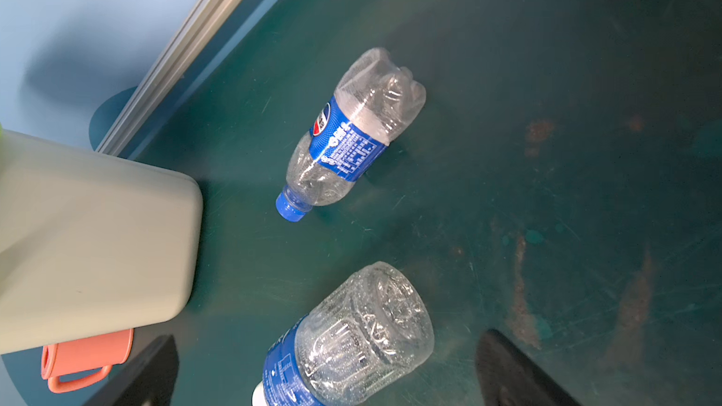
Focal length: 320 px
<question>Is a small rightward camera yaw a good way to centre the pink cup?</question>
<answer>no</answer>
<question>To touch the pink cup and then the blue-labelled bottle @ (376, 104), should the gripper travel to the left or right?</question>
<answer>right</answer>
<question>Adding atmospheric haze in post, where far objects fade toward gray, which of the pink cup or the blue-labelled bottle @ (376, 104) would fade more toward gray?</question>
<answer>the pink cup</answer>
